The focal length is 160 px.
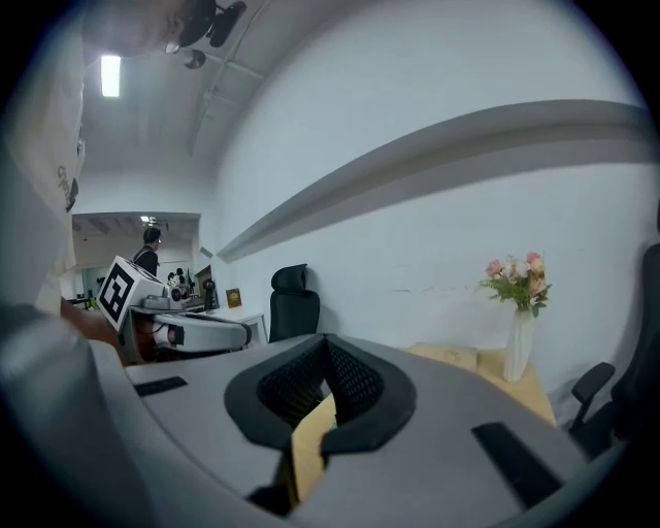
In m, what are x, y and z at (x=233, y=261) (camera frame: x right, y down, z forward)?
(-1.295, 0.029, 1.931)

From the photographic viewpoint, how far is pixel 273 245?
3.916 feet

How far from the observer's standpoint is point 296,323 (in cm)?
81.3

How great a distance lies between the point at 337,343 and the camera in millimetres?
95

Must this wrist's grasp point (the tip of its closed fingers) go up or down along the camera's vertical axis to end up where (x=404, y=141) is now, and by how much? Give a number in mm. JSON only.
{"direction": "up", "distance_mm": 442}

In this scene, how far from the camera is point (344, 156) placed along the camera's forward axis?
0.532 metres

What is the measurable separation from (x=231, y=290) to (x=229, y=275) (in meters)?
0.417

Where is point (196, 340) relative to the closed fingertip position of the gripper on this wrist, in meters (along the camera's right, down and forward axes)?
(-0.119, 0.025, 0.005)

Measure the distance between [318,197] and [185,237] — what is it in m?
5.417

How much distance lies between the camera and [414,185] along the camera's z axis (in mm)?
530

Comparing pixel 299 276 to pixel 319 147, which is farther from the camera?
pixel 299 276

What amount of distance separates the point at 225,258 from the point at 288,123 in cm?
210.5

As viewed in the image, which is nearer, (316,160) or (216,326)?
(216,326)

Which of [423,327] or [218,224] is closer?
[423,327]

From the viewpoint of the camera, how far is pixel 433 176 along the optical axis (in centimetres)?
47.9

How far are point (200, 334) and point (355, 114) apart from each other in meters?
0.777

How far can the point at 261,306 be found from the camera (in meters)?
1.433

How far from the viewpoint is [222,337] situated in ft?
0.429

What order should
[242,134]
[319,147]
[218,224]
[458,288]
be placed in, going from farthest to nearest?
[218,224]
[242,134]
[319,147]
[458,288]

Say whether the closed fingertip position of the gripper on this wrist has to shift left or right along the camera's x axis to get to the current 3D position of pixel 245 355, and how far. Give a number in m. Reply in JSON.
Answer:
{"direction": "left", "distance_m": 0.037}

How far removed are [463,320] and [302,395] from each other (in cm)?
63.4

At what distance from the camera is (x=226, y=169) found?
1.654 m

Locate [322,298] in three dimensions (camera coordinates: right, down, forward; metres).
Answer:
(-0.038, 0.227, 0.883)

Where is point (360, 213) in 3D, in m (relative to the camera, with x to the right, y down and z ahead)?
(0.146, -0.209, 0.693)

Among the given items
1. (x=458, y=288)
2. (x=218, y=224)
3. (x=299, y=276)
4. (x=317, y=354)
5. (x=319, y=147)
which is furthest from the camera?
(x=218, y=224)

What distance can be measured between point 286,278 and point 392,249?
624 millimetres

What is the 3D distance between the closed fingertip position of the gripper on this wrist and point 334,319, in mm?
780
